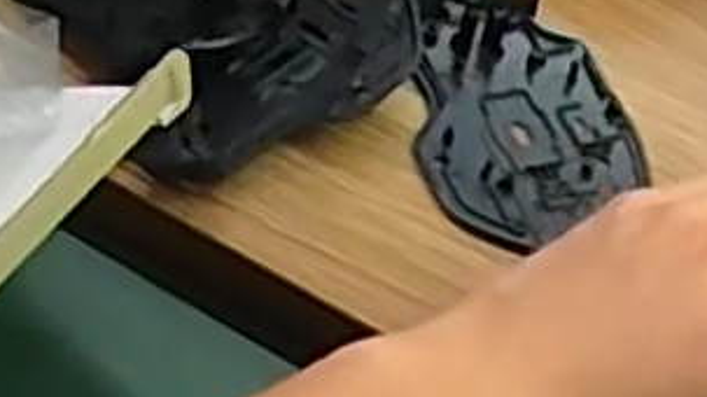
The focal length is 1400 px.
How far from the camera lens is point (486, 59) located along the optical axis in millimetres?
495

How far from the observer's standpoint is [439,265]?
43.2cm

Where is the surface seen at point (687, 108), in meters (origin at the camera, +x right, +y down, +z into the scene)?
(0.118, -0.032, 0.499)

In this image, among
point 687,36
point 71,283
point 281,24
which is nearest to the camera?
point 71,283

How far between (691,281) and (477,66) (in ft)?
0.54

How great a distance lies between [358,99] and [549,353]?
12.7 centimetres

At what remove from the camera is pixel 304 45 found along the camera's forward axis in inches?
18.33

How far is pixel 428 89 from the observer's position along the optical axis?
1.546 ft

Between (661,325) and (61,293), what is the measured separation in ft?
0.57

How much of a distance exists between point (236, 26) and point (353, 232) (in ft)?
0.26

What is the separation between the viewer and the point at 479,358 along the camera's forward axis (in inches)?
13.94

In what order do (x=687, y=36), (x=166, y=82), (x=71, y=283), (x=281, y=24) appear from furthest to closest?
(x=687, y=36)
(x=281, y=24)
(x=71, y=283)
(x=166, y=82)

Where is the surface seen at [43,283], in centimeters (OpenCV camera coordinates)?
(-9.0, 2.5, 40.3)

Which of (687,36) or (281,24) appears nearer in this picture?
(281,24)

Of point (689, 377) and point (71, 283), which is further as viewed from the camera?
point (71, 283)

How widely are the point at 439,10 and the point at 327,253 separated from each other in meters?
0.11

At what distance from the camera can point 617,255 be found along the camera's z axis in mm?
364

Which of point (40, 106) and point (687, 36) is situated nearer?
point (40, 106)

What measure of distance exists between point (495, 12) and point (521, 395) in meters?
0.19

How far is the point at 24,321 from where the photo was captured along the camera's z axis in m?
0.41

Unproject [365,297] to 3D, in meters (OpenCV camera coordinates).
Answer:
(0.003, 0.030, 0.421)

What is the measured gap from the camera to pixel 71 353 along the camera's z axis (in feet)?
1.41

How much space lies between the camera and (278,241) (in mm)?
429
